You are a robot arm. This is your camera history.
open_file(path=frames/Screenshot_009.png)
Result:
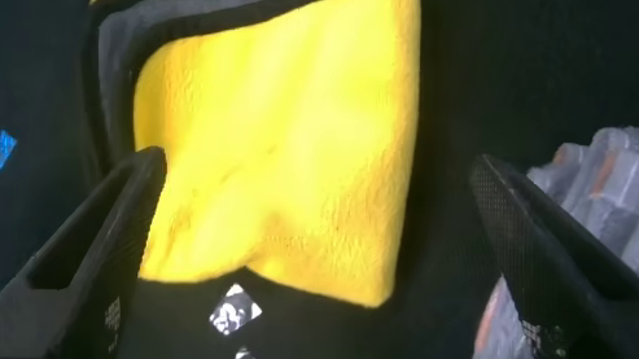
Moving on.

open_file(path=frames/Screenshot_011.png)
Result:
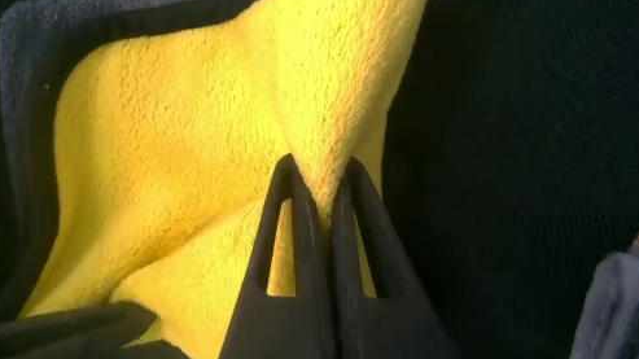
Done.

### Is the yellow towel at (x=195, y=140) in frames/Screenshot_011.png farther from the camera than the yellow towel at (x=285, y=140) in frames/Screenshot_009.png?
No

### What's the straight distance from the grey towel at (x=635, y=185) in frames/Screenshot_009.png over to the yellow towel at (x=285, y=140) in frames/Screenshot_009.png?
13.3 centimeters

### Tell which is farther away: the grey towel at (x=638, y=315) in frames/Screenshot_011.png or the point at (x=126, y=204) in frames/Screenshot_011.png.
The point at (x=126, y=204) in frames/Screenshot_011.png

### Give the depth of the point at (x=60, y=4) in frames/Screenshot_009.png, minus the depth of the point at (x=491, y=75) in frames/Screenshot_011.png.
11.6 centimeters

